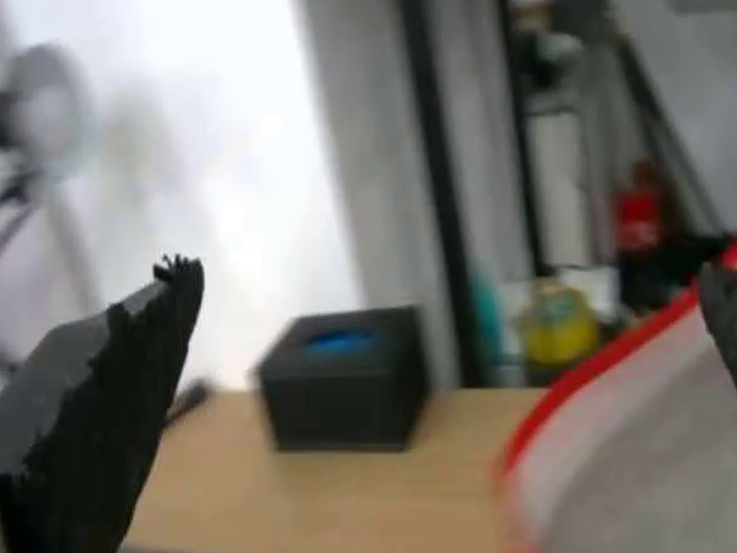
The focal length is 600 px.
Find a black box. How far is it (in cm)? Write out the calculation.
Location: (344, 376)
Opposite edges: (262, 389), (426, 377)
Span in the image = √((426 - 262)² + (389 - 377)²) = 164 px
Real span ≈ 21.2 cm
Distance = focal length × real span / span in the image = 600 × 21.2 / 164 = 77.6 cm
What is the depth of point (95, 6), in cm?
85.5
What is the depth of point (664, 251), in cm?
252.4
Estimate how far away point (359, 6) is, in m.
0.834
